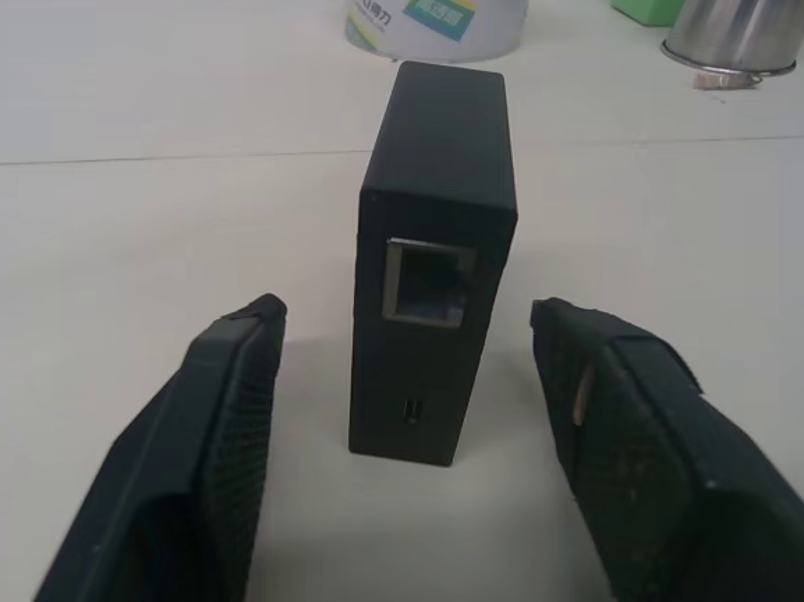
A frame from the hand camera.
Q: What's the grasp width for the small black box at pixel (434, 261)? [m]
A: About 0.020 metres.
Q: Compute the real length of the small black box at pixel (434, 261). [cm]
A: Maybe 8.3 centimetres.
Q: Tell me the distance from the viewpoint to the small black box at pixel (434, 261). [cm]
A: I'd say 7.8 centimetres.
